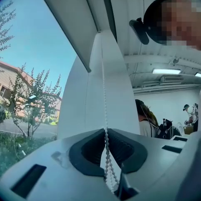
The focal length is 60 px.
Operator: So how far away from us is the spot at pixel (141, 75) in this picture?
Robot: Along the camera's viewing axis, the spot at pixel (141, 75) is 176.3 centimetres out.
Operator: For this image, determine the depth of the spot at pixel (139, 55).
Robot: The distance between the lens and the spot at pixel (139, 55) is 111.4 centimetres.
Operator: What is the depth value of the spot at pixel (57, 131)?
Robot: The spot at pixel (57, 131) lies at roughly 26.6 centimetres from the camera.
